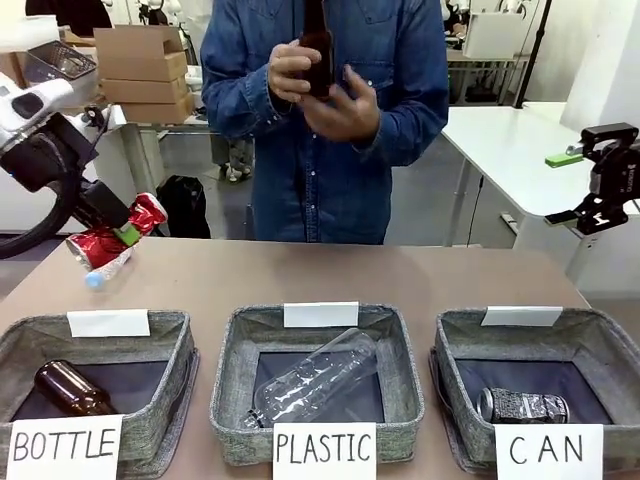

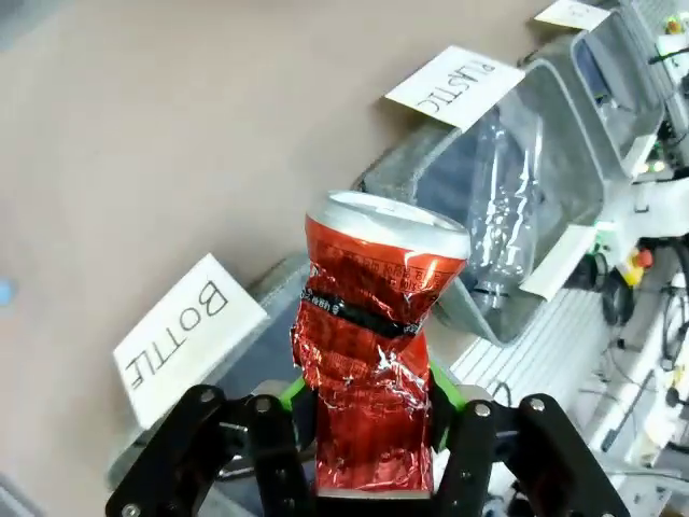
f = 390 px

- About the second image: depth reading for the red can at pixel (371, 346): 11.8 cm
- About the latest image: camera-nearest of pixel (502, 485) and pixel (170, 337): pixel (170, 337)
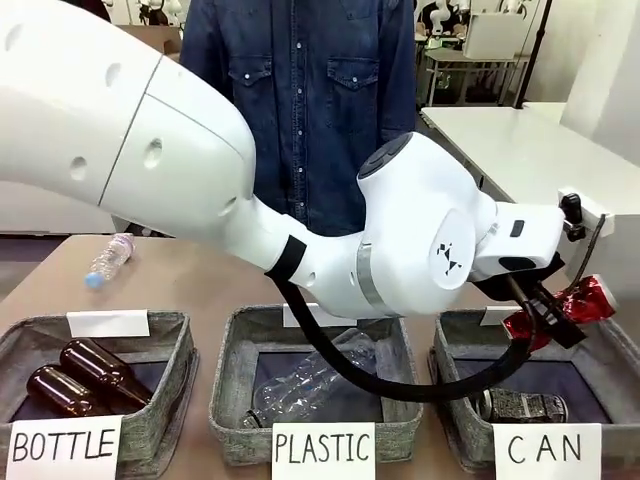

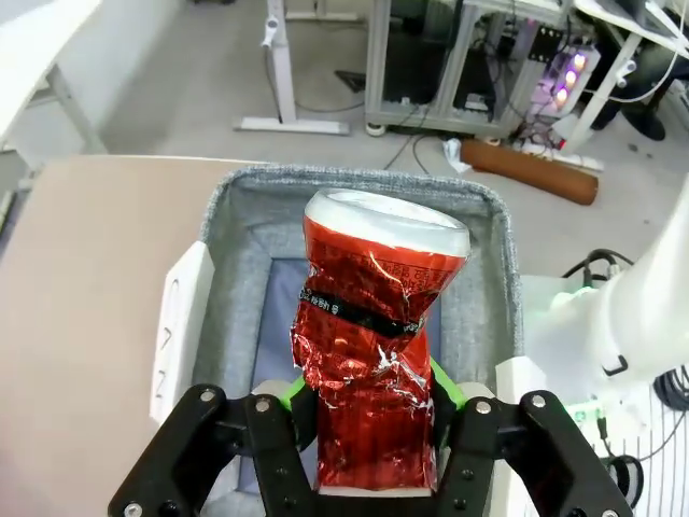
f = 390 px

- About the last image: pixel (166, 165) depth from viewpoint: 41.7 cm
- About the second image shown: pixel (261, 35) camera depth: 35.2 cm
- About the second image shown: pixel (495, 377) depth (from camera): 69.3 cm
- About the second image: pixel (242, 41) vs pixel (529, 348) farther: pixel (529, 348)
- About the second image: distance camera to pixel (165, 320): 31.1 cm
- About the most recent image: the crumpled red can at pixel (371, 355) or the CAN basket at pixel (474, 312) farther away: the CAN basket
